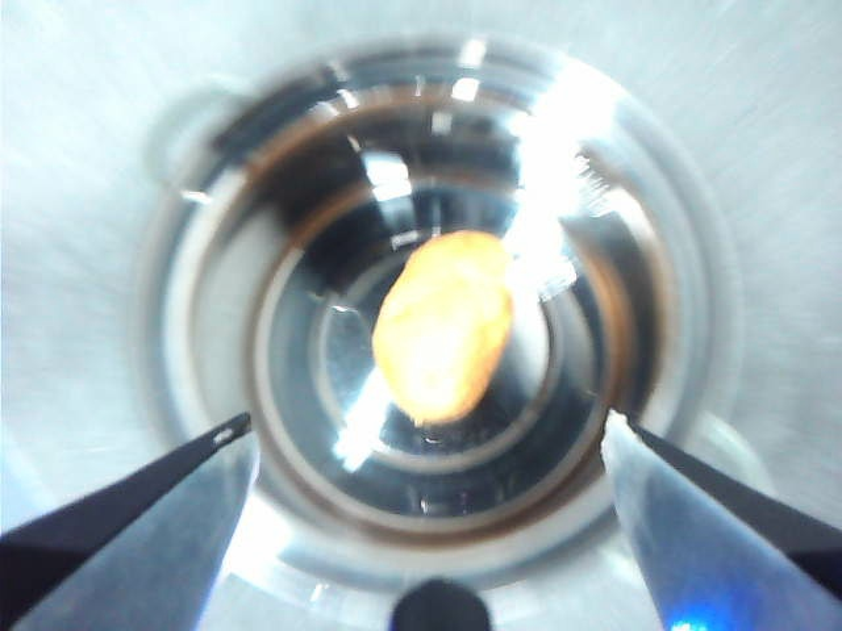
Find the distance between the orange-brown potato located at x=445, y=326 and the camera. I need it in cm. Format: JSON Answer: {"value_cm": 25.8}
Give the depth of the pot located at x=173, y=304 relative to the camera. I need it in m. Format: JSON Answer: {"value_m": 0.250}
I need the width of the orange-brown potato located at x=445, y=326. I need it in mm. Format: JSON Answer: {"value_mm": 59}
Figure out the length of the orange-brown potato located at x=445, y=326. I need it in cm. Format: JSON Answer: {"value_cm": 9.2}
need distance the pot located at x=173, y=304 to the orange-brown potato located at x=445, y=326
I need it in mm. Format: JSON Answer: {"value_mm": 115}
